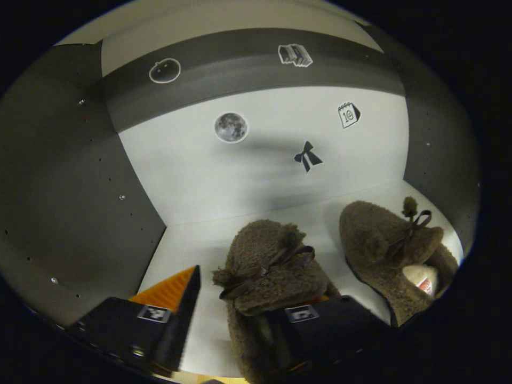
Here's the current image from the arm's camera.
With a barrier placed midway between the moon and the calendar, which side of it in the image, right or left, would the arm reach to grab the moon? -> left
Which side of the calendar, right or left in the image, would need padding to protect it from a sideways knock against the moon? -> left
